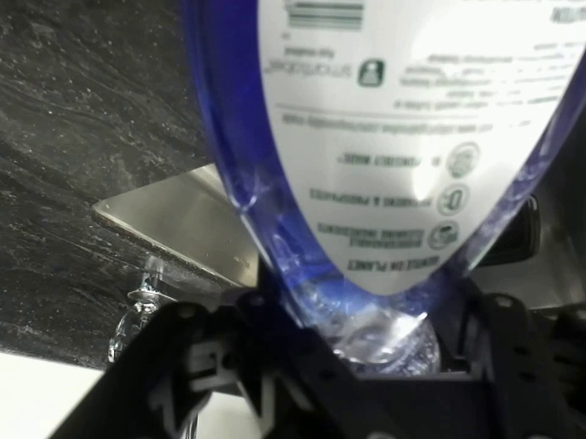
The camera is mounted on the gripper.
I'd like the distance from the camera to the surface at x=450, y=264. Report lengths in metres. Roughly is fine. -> It's roughly 0.13 m from the lens.
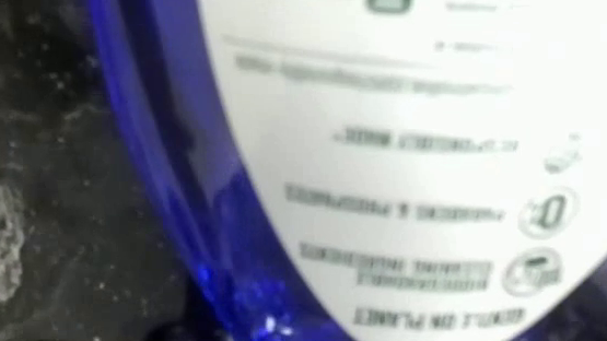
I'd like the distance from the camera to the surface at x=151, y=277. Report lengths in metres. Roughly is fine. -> It's roughly 0.19 m from the lens.
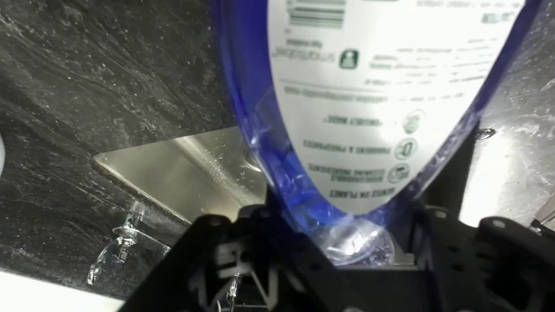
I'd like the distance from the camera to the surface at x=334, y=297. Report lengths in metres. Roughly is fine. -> It's roughly 0.07 m from the lens.
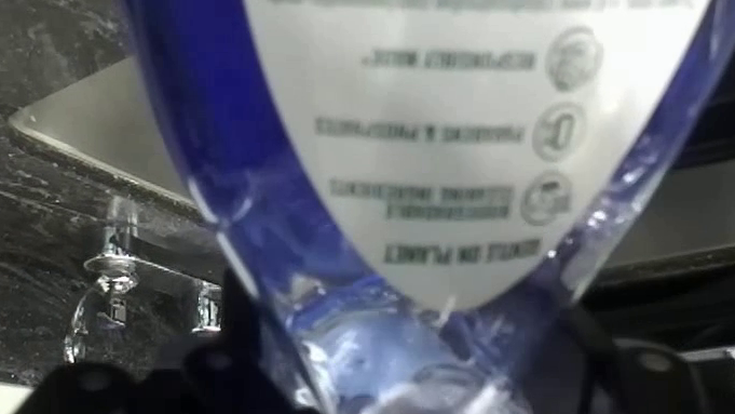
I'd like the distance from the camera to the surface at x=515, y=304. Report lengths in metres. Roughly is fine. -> It's roughly 0.13 m from the lens.
